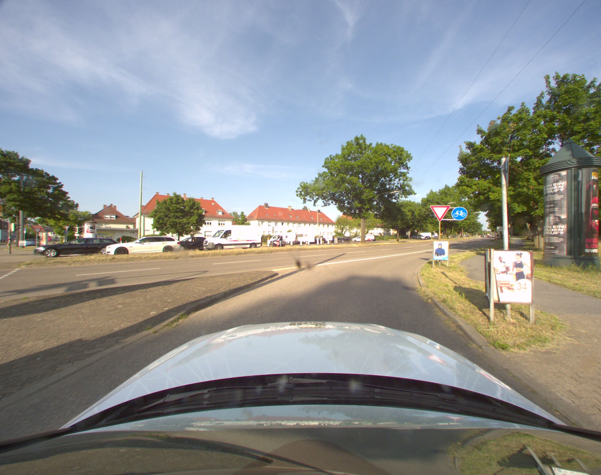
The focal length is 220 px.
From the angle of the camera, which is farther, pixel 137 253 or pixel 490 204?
pixel 490 204

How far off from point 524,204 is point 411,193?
617 inches

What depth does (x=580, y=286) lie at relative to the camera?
6.16 m

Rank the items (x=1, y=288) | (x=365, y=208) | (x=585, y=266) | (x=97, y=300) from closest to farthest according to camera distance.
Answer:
(x=97, y=300) → (x=1, y=288) → (x=585, y=266) → (x=365, y=208)

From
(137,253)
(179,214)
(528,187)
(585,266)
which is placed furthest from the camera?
(179,214)

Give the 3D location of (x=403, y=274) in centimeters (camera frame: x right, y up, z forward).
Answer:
(423, -161, 967)

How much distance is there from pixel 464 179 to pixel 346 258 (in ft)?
36.6

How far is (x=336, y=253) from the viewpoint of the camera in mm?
19278

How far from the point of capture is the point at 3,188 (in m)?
31.5

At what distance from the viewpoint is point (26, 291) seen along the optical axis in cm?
640

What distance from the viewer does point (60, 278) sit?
26.5ft

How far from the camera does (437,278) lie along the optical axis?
26.0 feet

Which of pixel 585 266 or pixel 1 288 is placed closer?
pixel 1 288

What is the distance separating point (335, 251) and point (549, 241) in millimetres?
14278

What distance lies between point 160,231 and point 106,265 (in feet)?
105

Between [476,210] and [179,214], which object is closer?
[476,210]

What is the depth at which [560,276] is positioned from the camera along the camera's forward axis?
754cm

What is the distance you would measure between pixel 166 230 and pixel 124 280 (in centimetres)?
3516

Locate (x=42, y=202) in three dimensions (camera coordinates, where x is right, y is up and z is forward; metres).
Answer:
(-39.74, 5.09, 34.03)

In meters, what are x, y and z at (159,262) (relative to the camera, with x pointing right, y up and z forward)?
(-8.25, -1.49, 12.78)

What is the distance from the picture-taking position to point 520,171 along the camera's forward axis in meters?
15.7

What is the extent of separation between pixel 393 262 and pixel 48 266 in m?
17.8

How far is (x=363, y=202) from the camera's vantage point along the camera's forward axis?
29.9 metres
